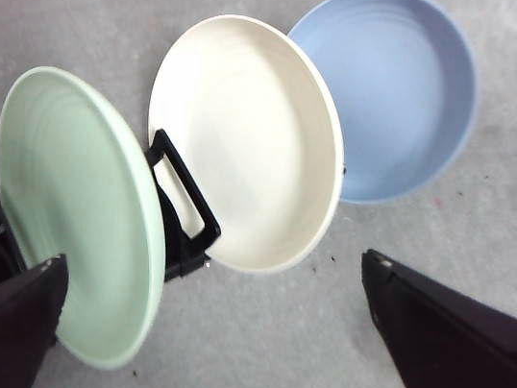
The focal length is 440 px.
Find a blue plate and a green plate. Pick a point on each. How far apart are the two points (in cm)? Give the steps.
Blue plate: pixel (394, 61), depth ≈ 39.9 cm
Green plate: pixel (78, 191), depth ≈ 31.2 cm
Gap in the image plane ≈ 28.5 cm
Depth gap = 39.9 - 31.2 = 8.7 cm
Total distance = √(gap in the image plane² + depth gap²) = √(28.5² + 8.7²) = 29.8 cm
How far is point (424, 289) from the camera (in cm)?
10.4
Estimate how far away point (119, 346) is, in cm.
26.8
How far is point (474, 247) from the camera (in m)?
0.493
